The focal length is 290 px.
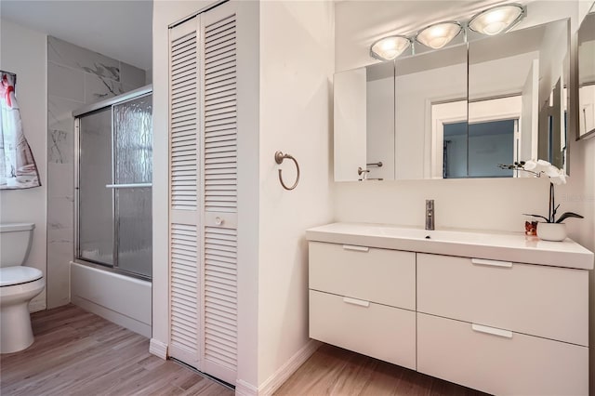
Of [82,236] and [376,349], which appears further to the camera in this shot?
[82,236]

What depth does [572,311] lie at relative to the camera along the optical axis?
1.12 m

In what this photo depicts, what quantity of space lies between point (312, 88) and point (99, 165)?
2218 millimetres

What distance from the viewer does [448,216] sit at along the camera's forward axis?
1.76 m

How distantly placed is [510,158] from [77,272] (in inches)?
138

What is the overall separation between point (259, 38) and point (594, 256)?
1.67 meters

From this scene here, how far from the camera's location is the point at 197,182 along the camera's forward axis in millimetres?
1656

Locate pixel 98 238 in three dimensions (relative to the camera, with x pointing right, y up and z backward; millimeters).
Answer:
(-1857, -377, -2701)

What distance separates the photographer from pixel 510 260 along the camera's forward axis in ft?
3.97

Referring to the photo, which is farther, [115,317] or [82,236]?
[82,236]

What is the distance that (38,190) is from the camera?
8.57ft

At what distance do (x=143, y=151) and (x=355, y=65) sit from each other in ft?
5.78

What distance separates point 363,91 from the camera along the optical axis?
197cm

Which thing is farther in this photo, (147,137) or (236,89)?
(147,137)

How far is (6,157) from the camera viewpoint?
2395 millimetres

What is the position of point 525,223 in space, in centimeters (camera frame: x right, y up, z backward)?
(120, -13, -153)

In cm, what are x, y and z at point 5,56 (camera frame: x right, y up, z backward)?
(-245, 119, -243)

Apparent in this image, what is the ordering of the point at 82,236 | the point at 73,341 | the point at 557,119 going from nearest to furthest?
the point at 557,119, the point at 73,341, the point at 82,236

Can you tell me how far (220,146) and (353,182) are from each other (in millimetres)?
981

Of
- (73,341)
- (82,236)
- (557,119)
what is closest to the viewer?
(557,119)

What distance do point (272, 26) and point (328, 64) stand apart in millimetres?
674

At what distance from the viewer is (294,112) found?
1.67 m

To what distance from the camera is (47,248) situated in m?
2.66
